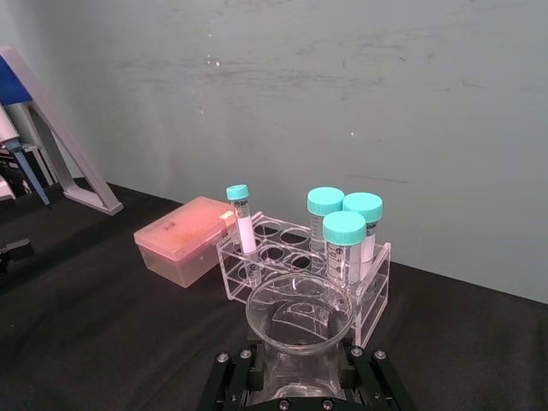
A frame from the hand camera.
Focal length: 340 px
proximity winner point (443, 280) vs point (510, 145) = point (443, 280)
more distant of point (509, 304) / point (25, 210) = point (25, 210)
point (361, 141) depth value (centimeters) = 65
